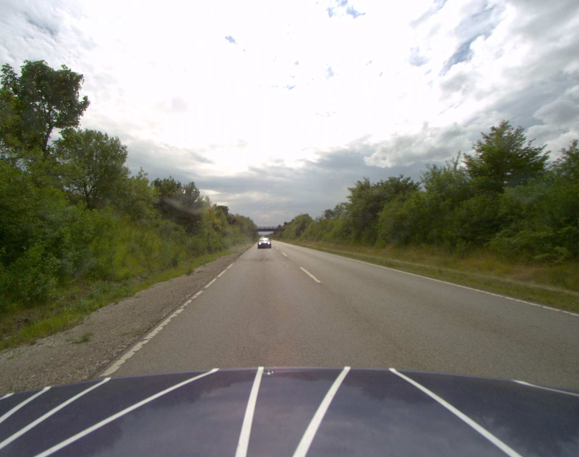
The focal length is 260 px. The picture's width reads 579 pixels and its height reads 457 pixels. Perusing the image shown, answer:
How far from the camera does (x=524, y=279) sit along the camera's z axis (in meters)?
9.39

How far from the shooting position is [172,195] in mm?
24094

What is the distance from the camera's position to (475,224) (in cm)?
1343

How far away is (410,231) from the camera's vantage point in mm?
18708

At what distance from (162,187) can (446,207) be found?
23252 millimetres

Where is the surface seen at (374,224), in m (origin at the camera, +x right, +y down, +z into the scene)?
(7.79, -0.32, 25.10)

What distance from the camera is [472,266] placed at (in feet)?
39.3

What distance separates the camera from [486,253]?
12.5 metres

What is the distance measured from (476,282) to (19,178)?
1422 cm

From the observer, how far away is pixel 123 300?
7.33m

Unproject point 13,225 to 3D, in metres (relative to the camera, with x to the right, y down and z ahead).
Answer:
(-7.43, -0.09, 6.08)

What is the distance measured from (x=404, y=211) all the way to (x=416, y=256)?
4907 mm

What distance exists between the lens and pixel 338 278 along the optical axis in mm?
9654

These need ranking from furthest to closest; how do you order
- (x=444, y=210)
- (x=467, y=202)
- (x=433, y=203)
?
(x=433, y=203)
(x=444, y=210)
(x=467, y=202)

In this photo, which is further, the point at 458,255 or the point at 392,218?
the point at 392,218

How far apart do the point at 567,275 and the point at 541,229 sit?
241 cm

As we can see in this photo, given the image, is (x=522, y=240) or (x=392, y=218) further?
(x=392, y=218)

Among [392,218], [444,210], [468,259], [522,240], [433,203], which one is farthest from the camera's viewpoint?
[392,218]

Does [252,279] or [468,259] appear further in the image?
[468,259]

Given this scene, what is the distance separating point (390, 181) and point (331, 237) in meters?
12.6

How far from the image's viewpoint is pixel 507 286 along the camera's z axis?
8289mm

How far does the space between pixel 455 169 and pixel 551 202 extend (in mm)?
6931

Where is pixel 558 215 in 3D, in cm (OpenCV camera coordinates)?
(934, -42, 1014)
